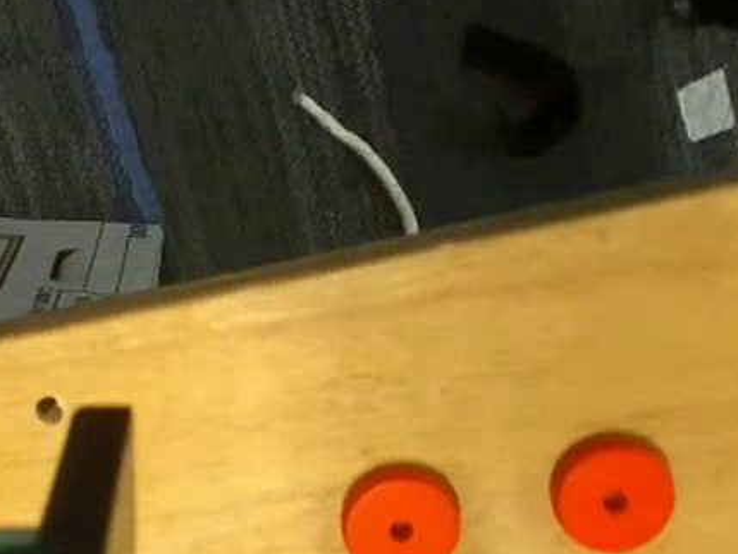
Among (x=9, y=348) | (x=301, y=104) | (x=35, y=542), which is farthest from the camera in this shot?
(x=301, y=104)

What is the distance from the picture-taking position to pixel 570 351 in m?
0.394

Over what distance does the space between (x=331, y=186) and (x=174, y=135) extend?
17.0cm

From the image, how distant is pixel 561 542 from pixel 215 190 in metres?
0.936

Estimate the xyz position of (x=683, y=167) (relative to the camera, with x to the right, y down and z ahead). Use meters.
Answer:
(0.320, -0.112, 1.340)

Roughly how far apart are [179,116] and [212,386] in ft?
3.021

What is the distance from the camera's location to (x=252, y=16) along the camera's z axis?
1.252 meters

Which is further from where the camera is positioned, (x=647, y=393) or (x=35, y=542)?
(x=647, y=393)

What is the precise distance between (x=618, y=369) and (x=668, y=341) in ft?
0.055

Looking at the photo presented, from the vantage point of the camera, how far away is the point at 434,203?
1.326 meters

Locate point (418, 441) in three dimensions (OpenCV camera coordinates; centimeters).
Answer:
(1.5, 5.2, 40.0)

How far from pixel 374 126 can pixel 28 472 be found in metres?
0.933

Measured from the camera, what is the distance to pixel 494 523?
0.410m

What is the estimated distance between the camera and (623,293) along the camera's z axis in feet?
1.277

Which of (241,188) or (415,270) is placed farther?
(241,188)

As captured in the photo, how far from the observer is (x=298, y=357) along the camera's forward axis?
15.33 inches

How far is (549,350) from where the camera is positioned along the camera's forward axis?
39.3 cm

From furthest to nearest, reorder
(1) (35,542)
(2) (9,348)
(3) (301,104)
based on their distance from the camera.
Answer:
(3) (301,104), (2) (9,348), (1) (35,542)

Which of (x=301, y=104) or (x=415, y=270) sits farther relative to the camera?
(x=301, y=104)

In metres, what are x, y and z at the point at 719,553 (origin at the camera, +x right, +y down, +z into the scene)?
(0.111, 0.089, 0.418)

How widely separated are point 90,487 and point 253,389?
26.1 cm

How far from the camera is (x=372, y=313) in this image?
1.268 ft

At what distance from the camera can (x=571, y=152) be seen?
1322 millimetres
